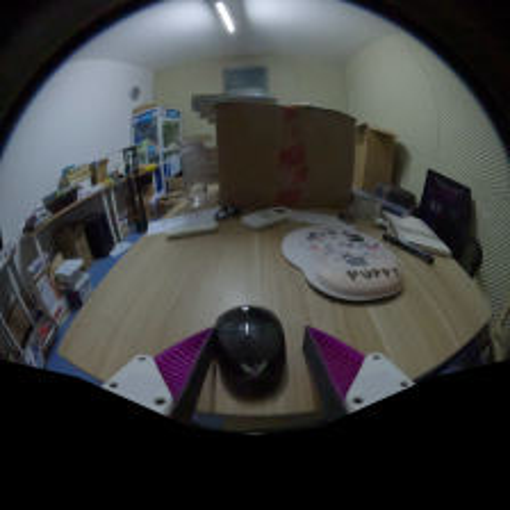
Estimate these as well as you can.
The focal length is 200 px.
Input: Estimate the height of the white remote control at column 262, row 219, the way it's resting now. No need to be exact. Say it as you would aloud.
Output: Two centimetres
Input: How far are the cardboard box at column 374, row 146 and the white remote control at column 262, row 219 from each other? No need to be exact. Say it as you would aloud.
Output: Two hundred ten centimetres
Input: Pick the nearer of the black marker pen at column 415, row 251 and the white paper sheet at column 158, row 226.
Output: The black marker pen
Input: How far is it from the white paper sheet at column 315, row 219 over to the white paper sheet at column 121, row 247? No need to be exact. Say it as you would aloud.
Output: Two hundred twenty-three centimetres
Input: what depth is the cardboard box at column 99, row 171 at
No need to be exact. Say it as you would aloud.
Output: One hundred sixty-six centimetres
